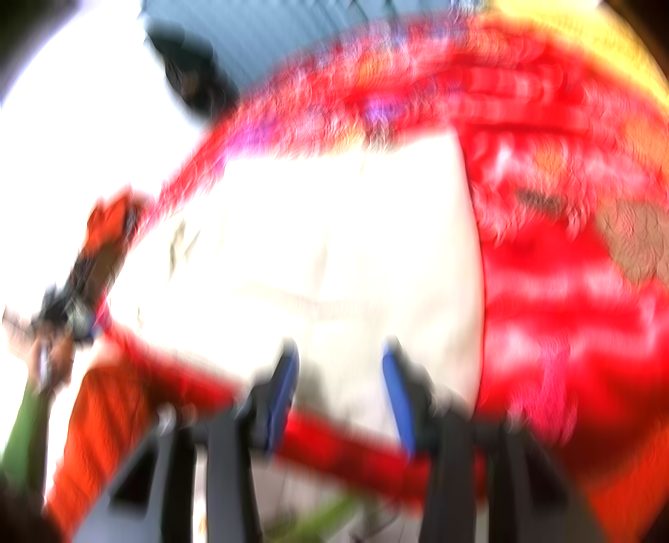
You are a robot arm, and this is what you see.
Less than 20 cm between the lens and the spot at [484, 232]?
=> yes
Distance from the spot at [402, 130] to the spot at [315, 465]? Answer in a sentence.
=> The distance of the spot at [315, 465] from the spot at [402, 130] is about 28.8 cm.
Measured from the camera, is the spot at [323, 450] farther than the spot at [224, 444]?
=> yes
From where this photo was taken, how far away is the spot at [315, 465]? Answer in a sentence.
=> Along the camera's viewing axis, the spot at [315, 465] is 12.2 cm out.
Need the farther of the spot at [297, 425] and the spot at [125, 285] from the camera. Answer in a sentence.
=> When the spot at [297, 425] and the spot at [125, 285] are compared by camera distance, the farther is the spot at [125, 285].
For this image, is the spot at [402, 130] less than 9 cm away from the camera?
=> no
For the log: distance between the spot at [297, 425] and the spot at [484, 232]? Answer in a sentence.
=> The distance of the spot at [297, 425] from the spot at [484, 232] is about 15.6 cm.
